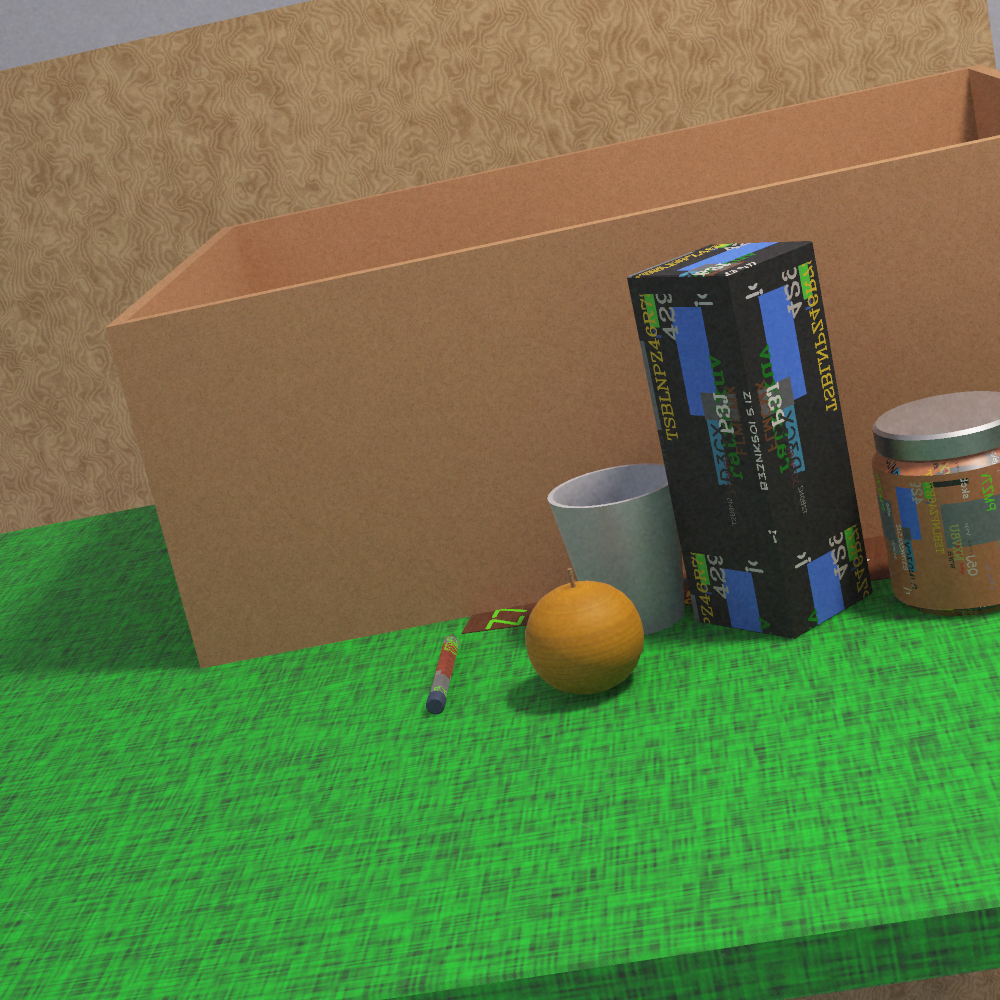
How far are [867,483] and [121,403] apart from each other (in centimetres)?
90.7

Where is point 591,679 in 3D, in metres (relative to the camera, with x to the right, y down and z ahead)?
(0.047, 0.093, 0.972)

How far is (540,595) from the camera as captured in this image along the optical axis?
115.0 centimetres

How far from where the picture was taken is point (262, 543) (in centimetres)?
114.6

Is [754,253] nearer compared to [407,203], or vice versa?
[754,253]

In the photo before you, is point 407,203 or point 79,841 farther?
point 407,203

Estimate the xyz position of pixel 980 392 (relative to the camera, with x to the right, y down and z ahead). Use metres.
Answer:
(0.259, -0.058, 1.015)

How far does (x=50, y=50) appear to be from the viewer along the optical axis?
14.105ft

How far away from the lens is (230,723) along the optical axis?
42.09 inches

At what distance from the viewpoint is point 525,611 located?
3.740ft

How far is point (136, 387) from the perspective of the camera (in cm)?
112.1

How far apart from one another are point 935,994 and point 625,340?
42.86 inches

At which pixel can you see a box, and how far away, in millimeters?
[752, 435], 976 millimeters

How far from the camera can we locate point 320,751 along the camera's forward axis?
39.40 inches

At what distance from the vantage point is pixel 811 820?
0.809m

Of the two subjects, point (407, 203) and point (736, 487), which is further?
point (407, 203)

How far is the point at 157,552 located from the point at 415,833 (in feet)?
2.054

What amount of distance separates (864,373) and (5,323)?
38.58 inches
